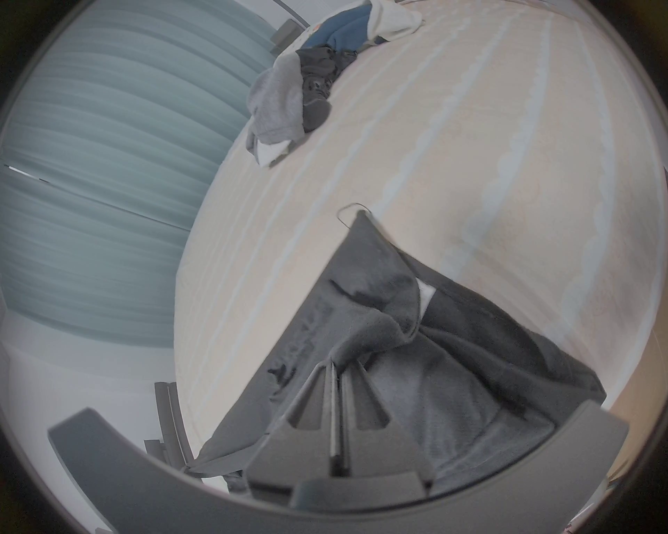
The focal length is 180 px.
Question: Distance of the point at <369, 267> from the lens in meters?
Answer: 0.135

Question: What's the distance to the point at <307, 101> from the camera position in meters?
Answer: 0.224

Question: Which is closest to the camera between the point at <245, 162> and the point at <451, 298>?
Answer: point at <451, 298>

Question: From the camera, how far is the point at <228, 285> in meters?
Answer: 0.318

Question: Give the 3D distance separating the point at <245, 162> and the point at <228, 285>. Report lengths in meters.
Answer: 0.407

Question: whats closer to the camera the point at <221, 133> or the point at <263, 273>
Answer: point at <263, 273>

